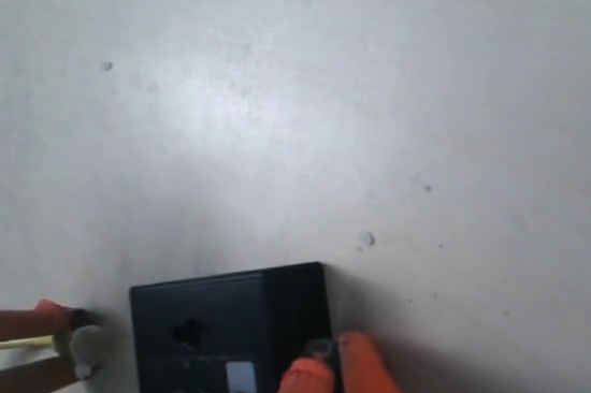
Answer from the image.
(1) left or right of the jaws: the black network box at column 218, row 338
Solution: left
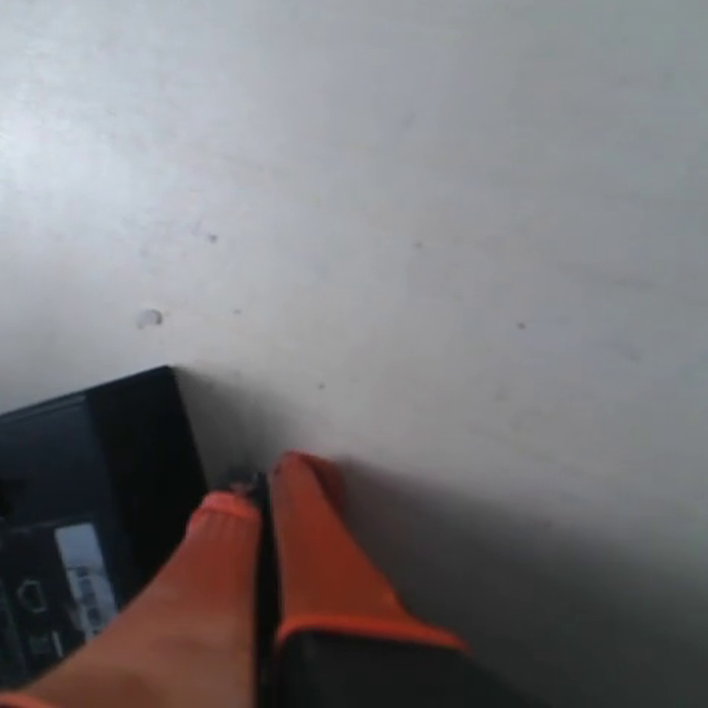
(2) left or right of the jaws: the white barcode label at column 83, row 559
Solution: left
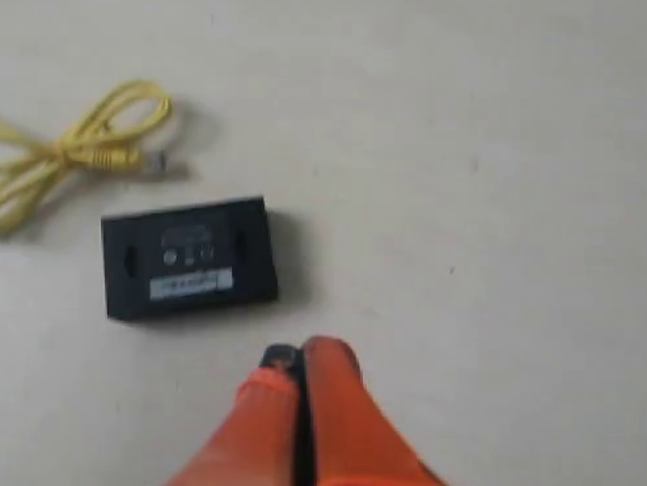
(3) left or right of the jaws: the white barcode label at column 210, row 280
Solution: left
